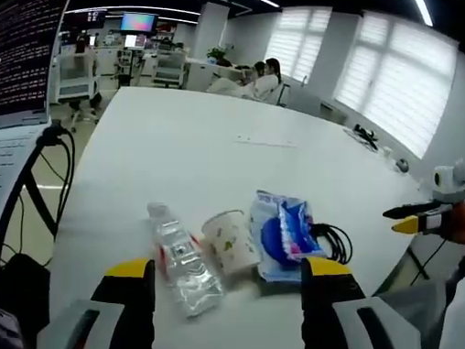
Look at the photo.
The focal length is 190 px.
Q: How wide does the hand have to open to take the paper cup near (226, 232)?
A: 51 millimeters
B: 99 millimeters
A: A
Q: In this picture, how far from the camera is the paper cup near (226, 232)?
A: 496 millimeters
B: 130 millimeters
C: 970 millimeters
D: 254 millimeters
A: D
